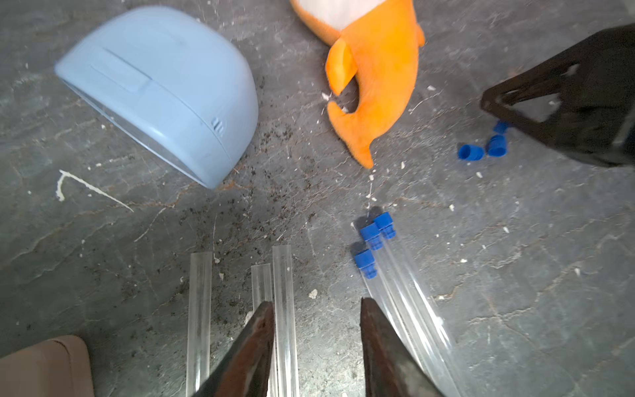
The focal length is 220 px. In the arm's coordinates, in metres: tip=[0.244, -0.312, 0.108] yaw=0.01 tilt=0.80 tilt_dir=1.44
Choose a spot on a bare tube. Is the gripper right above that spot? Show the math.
Bare tube: pixel (201, 259)
Where the gripper would land: (301, 292)
Gap right in the picture ~ -0.082 m
Gap up in the picture ~ 0.024 m
Picture right, in the arm's axes = (cos(yaw), sin(yaw)) = (cos(0.01), sin(0.01)) = (1.000, 0.010)
Picture up, in the arm's axes = (-sin(yaw), cos(yaw)) = (-0.010, 1.000)
Move = gap right * picture right + gap up * picture up = -0.082 * (1.000, 0.010) + 0.024 * (-0.010, 1.000) = (-0.082, 0.023) m
Goal = tip + move = (0.244, -0.312) + (-0.082, 0.023) = (0.162, -0.289) m
Length of the move = sqrt((-0.082)**2 + 0.023**2) = 0.085 m
Lined up (within 0.02 m)? 0.085 >= 0.02, so no
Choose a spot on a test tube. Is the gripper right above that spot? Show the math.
Test tube: pixel (261, 270)
Where the gripper would land: (301, 292)
Gap right in the picture ~ -0.034 m
Gap up in the picture ~ 0.016 m
Picture right, in the arm's axes = (cos(yaw), sin(yaw)) = (cos(0.01), sin(0.01)) = (1.000, 0.010)
Picture up, in the arm's axes = (-sin(yaw), cos(yaw)) = (-0.010, 1.000)
Move = gap right * picture right + gap up * picture up = -0.034 * (1.000, 0.010) + 0.016 * (-0.010, 1.000) = (-0.034, 0.016) m
Goal = tip + move = (0.244, -0.312) + (-0.034, 0.016) = (0.210, -0.296) m
Length of the move = sqrt((-0.034)**2 + 0.016**2) = 0.038 m
Lined up (within 0.02 m)? 0.038 >= 0.02, so no
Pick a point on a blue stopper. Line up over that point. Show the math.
Blue stopper: pixel (470, 152)
Where the gripper would land: (301, 292)
Gap right in the picture ~ 0.167 m
Gap up in the picture ~ 0.122 m
Picture right, in the arm's axes = (cos(yaw), sin(yaw)) = (cos(0.01), sin(0.01)) = (1.000, 0.010)
Picture up, in the arm's axes = (-sin(yaw), cos(yaw)) = (-0.010, 1.000)
Move = gap right * picture right + gap up * picture up = 0.167 * (1.000, 0.010) + 0.122 * (-0.010, 1.000) = (0.166, 0.124) m
Goal = tip + move = (0.244, -0.312) + (0.166, 0.124) = (0.410, -0.188) m
Length of the move = sqrt(0.166**2 + 0.124**2) = 0.207 m
Already lined up (within 0.02 m)? 0.207 >= 0.02, so no
